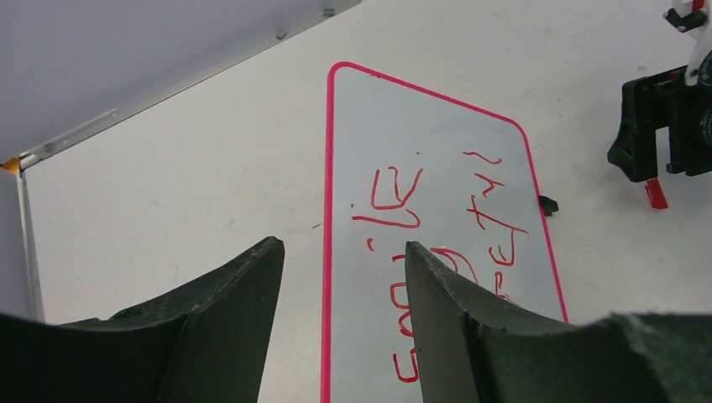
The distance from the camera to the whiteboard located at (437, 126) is 40.1 centimetres.
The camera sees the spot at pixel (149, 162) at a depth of 59.9 centimetres.
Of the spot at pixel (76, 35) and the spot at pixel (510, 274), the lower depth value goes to the spot at pixel (510, 274).
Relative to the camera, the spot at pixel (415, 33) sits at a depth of 61.7 centimetres.
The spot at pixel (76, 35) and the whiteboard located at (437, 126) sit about 56.0 centimetres from each other.
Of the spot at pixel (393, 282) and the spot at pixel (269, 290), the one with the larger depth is the spot at pixel (393, 282).
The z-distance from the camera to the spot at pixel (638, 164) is 35.3 centimetres.
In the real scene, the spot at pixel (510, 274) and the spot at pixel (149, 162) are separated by 56.8 centimetres, point to point.
